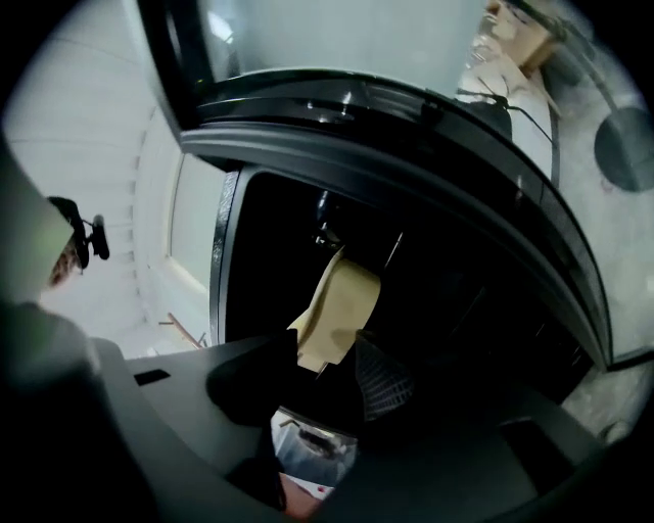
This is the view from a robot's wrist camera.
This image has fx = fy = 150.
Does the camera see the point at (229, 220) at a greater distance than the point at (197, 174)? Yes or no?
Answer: No.
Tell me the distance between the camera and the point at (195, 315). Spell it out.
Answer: Ninety-four centimetres.
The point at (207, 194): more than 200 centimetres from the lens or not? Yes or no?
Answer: No.
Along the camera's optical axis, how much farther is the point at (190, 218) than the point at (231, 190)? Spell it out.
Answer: Eighty-seven centimetres.
